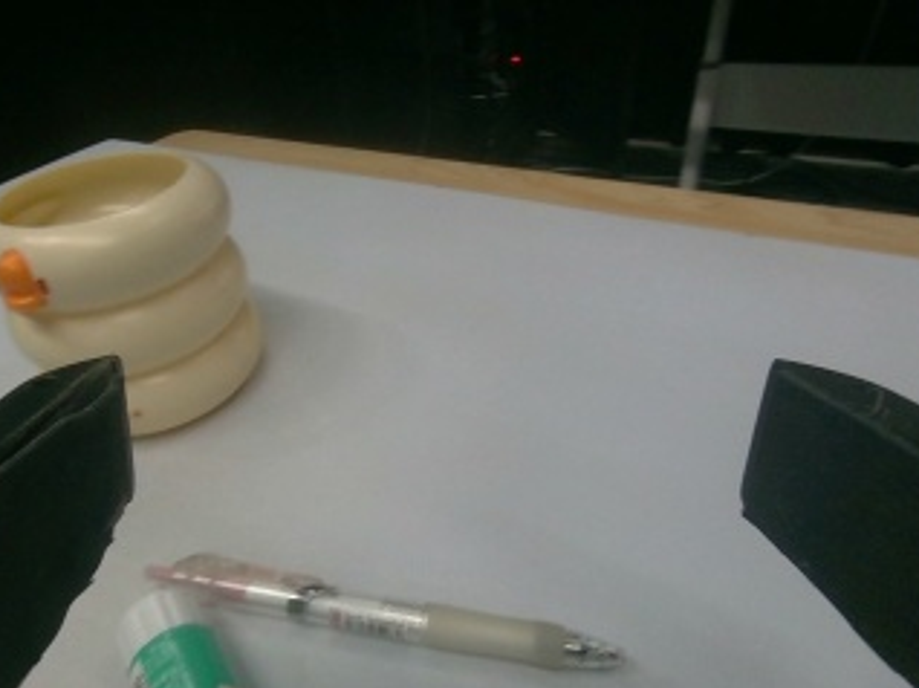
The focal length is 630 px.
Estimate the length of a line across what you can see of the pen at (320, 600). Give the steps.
True size ≈ 15.2 cm
Endpoints: (149, 566), (619, 661)
Apparent size = sqrt((619 - 149)^2 + (661 - 566)^2) = 480 px
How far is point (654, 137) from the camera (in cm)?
179.0
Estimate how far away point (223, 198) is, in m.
0.256
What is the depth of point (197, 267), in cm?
24.6
